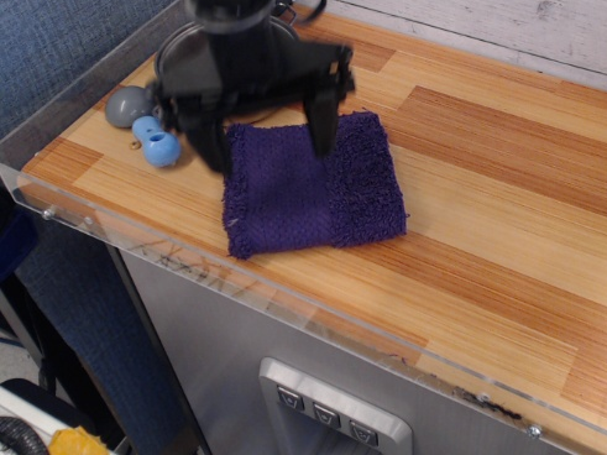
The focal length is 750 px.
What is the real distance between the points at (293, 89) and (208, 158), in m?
0.061
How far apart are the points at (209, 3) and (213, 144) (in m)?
0.088
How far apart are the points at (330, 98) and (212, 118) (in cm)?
6.1
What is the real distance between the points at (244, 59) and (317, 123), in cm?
5.8
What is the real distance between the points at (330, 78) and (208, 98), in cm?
6.4
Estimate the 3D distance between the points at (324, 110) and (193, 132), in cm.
6.7
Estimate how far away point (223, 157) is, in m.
0.403
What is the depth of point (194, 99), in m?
0.376
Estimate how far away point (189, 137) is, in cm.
38.4
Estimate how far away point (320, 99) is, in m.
0.382
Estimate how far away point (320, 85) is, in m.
0.383
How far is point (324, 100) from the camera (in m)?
0.383
